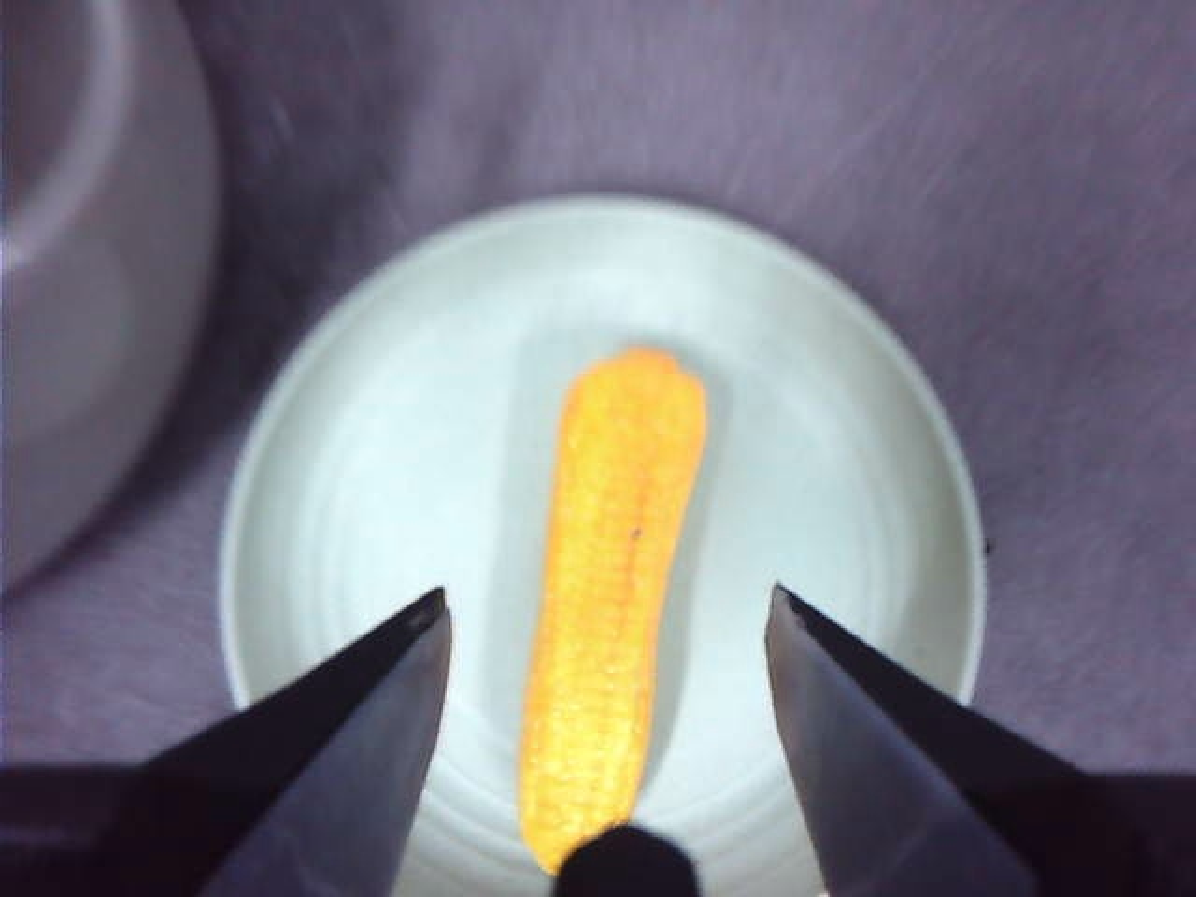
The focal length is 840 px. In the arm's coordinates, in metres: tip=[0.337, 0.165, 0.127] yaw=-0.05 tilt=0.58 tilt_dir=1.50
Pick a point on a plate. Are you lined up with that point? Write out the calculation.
Plate: at (823, 432)
Where the gripper would land: (606, 613)
Gap right in the image ≈ 0.063 m
Gap up in the image ≈ 0.053 m
Image right, in the arm's axes = (cos(yaw), sin(yaw)) = (cos(-0.05), sin(-0.05)) = (0.999, -0.050)
Image up, in the arm's axes = (-sin(yaw), cos(yaw)) = (0.050, 0.999)
Move = gap right × image right + gap up × image up = 0.063 × (0.999, -0.050) + 0.053 × (0.050, 0.999) = (0.066, 0.050) m
New position = tip + move = (0.337, 0.165) + (0.066, 0.050) = (0.403, 0.215) m
Distance to move = √(0.066² + 0.050²) = 0.083 m
Lined up (within 0.02 m)? 0.083 ≥ 0.02, so no
